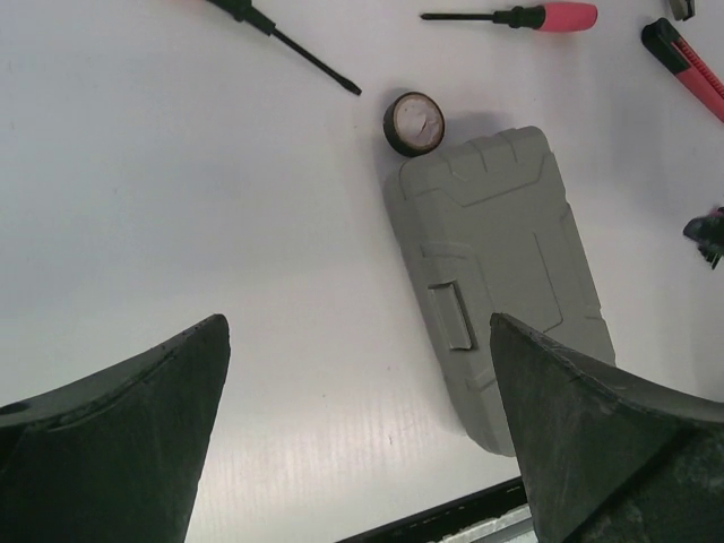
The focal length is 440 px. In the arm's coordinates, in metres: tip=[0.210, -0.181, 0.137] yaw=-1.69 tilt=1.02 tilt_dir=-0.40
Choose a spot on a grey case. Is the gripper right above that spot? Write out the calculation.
Grey case: at (481, 215)
Going straight down, the gripper lands at: (277, 320)
Error right in the image ≈ 0.114 m
Error up in the image ≈ 0.063 m
Image right, in the arm's axes = (cos(yaw), sin(yaw)) = (cos(-1.69), sin(-1.69)) = (-0.119, -0.993)
Image up, in the arm's axes = (-sin(yaw), cos(yaw)) = (0.993, -0.119)
Move = error right × image right + error up × image up = 0.114 × (-0.119, -0.993) + 0.063 × (0.993, -0.119) = (0.049, -0.121) m
New position = tip + move = (0.210, -0.181) + (0.049, -0.121) = (0.259, -0.302) m
Distance to move = √(0.049² + (-0.121)²) = 0.131 m
Lined up (within 0.02 m)? 0.131 ≥ 0.02, so no
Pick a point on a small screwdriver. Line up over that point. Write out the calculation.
Small screwdriver: at (554, 16)
Going straight down, the gripper lands at: (277, 320)
Error right in the image ≈ 0.213 m
Error up in the image ≈ 0.236 m
Image right, in the arm's axes = (cos(yaw), sin(yaw)) = (cos(-1.69), sin(-1.69)) = (-0.119, -0.993)
Image up, in the arm's axes = (-sin(yaw), cos(yaw)) = (0.993, -0.119)
Move = error right × image right + error up × image up = 0.213 × (-0.119, -0.993) + 0.236 × (0.993, -0.119) = (0.209, -0.240) m
New position = tip + move = (0.210, -0.181) + (0.209, -0.240) = (0.419, -0.421) m
Distance to move = √(0.209² + (-0.240)²) = 0.318 m
Already lined up (within 0.02 m)? 0.318 ≥ 0.02, so no
